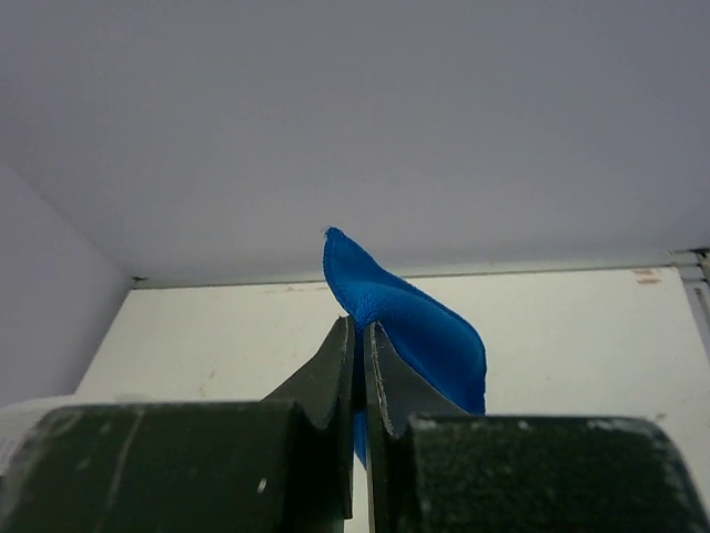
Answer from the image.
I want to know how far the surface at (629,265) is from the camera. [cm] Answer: From where the picture was taken, the surface at (629,265) is about 71.7 centimeters away.
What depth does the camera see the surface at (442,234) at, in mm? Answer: The camera sees the surface at (442,234) at a depth of 752 millimeters.
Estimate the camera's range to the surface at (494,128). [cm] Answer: The distance between the lens and the surface at (494,128) is 56.9 centimeters.
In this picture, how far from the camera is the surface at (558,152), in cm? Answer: The camera sees the surface at (558,152) at a depth of 58.5 centimeters.
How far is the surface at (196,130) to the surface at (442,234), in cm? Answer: distance from the surface at (196,130) to the surface at (442,234) is roughly 42.3 centimeters
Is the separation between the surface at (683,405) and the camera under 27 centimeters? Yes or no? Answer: no
